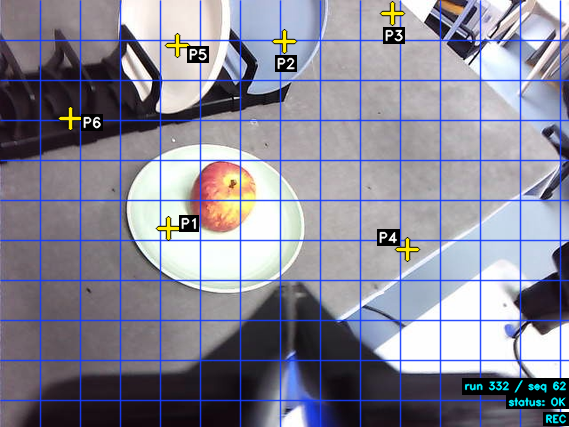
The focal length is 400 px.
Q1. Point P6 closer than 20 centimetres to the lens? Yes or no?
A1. No.

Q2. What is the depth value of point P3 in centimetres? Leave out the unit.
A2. 95.8

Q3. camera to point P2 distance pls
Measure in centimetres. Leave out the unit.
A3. 58.2

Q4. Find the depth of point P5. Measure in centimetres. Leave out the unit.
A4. 51.4

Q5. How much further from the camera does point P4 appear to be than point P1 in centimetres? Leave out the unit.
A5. 10.2

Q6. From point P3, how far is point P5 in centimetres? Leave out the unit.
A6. 64.1

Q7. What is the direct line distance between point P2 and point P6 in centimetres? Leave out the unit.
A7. 30.3

